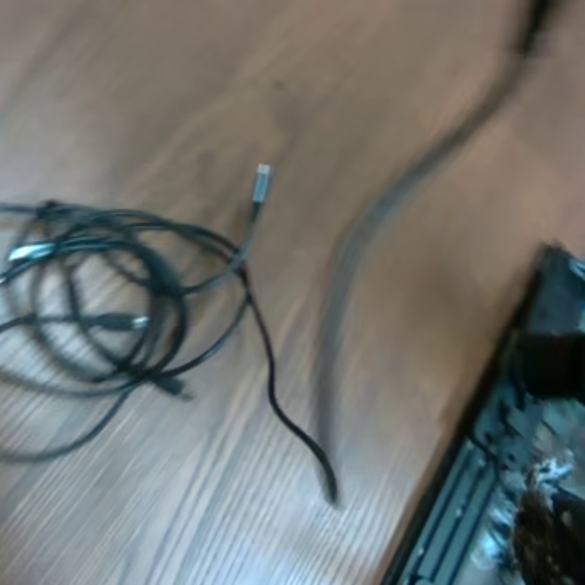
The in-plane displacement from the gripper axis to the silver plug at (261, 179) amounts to 6 millimetres to the right and 38 millimetres down.
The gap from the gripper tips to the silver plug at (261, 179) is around 401 millimetres.
